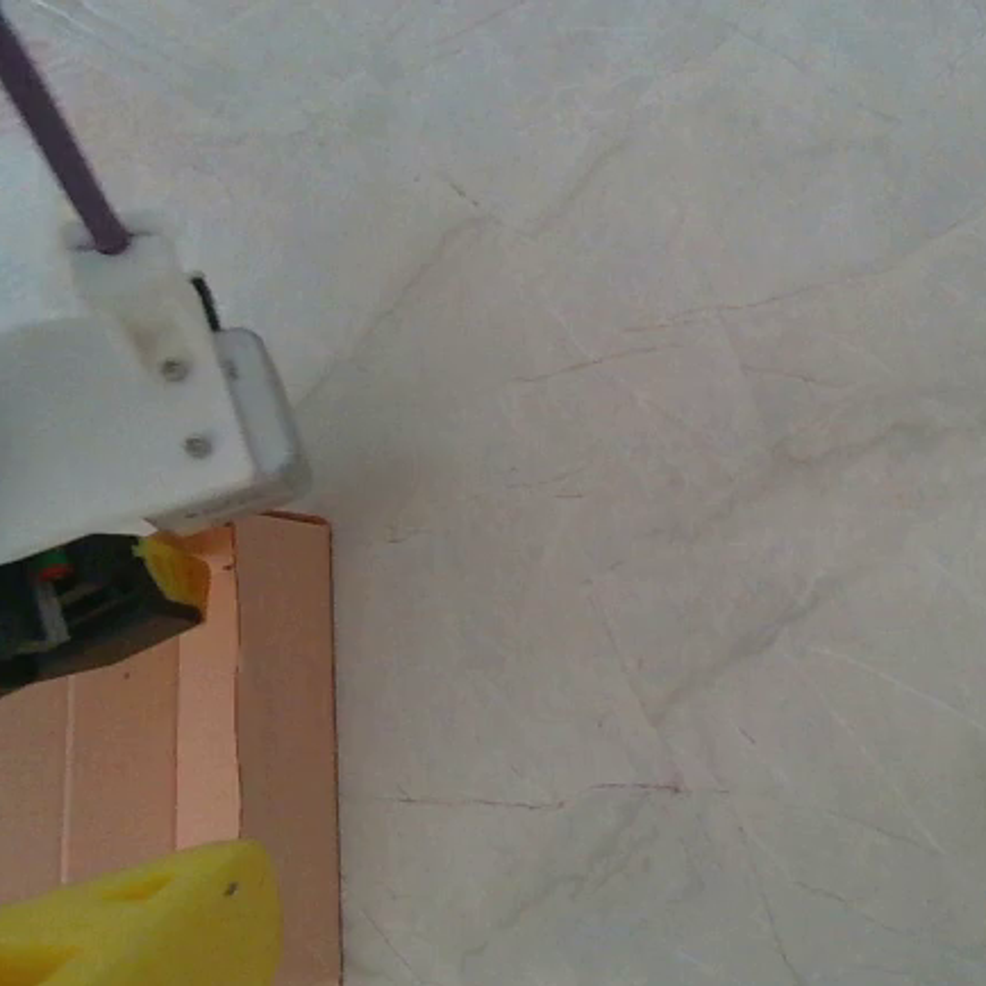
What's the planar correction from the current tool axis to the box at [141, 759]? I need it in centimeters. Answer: Shift 18.4 cm to the left and 14.8 cm down.
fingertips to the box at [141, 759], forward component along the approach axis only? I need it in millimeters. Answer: Around 198 mm forward.
